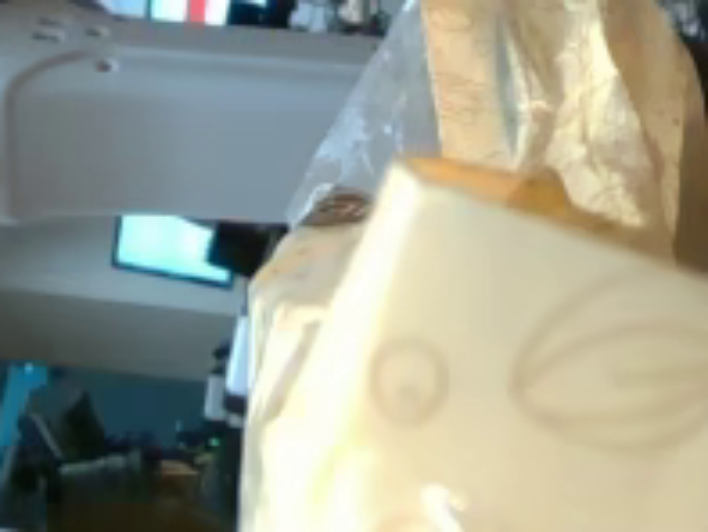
The distance between the camera and the spot at [59, 267] comes out to 461.3cm.
The offset in depth of the spot at [102, 325] relative to the spot at [134, 88] is 435.4cm.
The spot at [102, 325] lies at a distance from the spot at [59, 267] of about 28.6cm.
The Euclidean distance from the spot at [102, 44] to the spot at [199, 52] measures 2.9cm.
